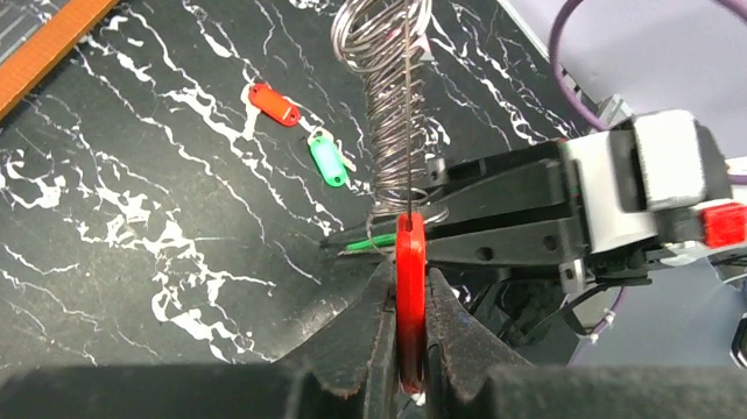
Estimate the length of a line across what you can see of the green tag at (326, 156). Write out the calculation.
True size ≈ 5.2 cm
Edges: (316, 133), (340, 185)
Size in pixels = √((340 − 316)² + (185 − 133)²) = 57 px
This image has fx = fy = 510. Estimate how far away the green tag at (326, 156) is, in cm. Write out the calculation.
Distance from the camera = focal length × true size / size in pixels = 510 × 5.2 / 57 = 46.5 cm
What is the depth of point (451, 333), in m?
0.091
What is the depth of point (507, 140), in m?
0.593
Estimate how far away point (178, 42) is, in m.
0.423
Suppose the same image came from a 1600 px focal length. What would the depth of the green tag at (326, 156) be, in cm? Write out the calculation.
Distance from the camera = focal length × true size / size in pixels = 1600 × 5.2 / 57 = 146.0 cm
